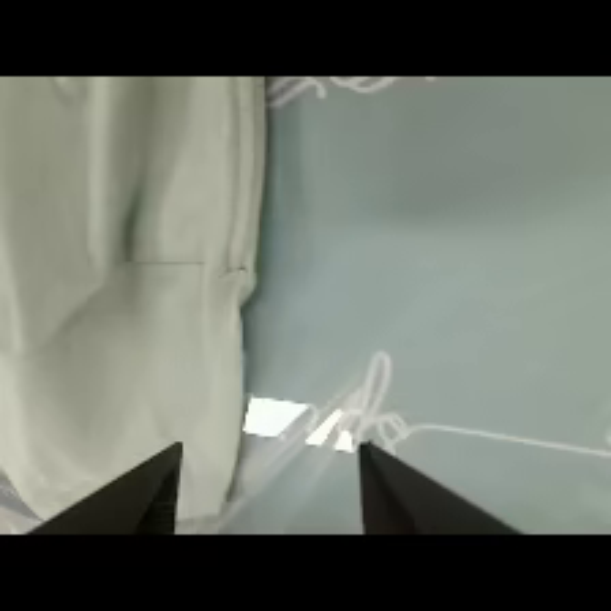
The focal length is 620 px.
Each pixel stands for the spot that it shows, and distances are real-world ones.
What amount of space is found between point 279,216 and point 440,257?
64mm

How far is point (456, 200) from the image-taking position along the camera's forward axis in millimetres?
201

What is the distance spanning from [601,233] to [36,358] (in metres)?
0.245

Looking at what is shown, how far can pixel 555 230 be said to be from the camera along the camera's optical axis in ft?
0.617

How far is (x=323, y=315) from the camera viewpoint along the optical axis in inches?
9.79

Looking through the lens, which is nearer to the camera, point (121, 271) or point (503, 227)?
point (503, 227)

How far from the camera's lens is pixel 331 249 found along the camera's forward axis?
234 millimetres

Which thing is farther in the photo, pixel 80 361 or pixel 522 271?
pixel 80 361

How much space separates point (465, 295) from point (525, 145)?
0.167ft

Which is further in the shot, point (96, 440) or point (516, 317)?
point (96, 440)

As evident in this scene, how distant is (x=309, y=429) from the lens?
277mm

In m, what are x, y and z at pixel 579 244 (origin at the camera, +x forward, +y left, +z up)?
(0.186, -0.093, 0.028)

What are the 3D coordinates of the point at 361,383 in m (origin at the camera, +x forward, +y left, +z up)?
(0.250, -0.038, -0.018)

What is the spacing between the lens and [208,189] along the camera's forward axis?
250 mm

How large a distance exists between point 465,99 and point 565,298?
0.068 metres

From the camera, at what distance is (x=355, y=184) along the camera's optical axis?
0.218 meters

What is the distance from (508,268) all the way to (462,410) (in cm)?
5.7

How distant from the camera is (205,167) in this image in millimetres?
247

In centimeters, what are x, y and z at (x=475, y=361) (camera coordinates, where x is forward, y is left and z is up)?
(21.8, -7.3, -0.8)

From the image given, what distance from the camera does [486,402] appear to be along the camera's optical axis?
222 millimetres

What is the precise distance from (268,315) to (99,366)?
10.3 centimetres
